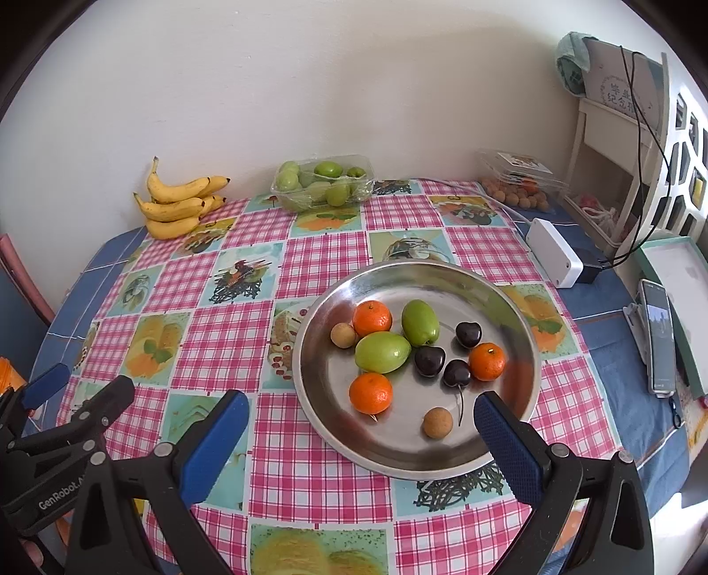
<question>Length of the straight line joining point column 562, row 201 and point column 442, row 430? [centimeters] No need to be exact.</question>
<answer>62</answer>
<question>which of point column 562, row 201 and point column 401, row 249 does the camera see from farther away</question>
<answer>point column 562, row 201</answer>
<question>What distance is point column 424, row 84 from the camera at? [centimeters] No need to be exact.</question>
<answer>37</answer>
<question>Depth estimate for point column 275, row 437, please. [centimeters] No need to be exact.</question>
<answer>22</answer>
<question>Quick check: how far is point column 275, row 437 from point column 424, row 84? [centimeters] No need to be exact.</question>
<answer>61</answer>
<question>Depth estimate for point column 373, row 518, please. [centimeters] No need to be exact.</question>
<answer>17</answer>
